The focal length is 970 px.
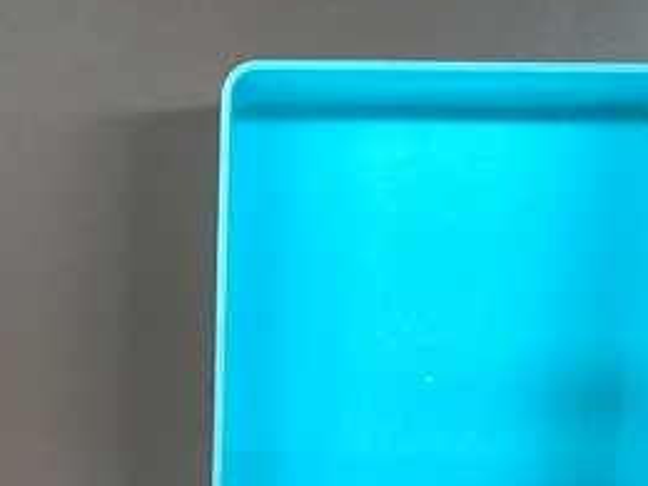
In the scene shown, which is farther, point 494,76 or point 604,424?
point 604,424

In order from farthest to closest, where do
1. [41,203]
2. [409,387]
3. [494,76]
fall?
[409,387] > [41,203] > [494,76]

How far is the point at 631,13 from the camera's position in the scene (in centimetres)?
50.5

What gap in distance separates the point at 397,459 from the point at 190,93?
21.4 cm

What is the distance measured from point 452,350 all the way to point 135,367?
161mm

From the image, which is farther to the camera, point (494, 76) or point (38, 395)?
point (38, 395)

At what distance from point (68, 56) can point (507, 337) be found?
25.9 cm

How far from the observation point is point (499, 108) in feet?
1.634

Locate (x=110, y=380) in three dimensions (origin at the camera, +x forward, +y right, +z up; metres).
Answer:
(0.481, -0.108, -0.069)

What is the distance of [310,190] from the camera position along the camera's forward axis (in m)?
0.487

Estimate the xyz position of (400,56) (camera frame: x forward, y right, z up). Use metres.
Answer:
(0.491, 0.034, 0.088)

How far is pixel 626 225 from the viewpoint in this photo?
1.681ft

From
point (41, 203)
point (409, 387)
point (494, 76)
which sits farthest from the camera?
point (409, 387)

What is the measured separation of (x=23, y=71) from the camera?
0.462 m

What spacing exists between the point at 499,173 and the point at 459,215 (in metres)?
0.027

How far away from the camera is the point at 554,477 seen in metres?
0.521

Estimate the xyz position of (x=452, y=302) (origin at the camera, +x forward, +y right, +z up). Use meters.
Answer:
(0.505, 0.063, -0.031)

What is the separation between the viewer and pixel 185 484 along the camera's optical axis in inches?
19.36

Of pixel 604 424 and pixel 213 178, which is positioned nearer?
pixel 213 178

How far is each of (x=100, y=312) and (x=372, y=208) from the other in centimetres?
14.4

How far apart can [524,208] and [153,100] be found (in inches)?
7.47

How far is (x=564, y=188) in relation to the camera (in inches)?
19.98

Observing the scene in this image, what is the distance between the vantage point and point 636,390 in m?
0.506
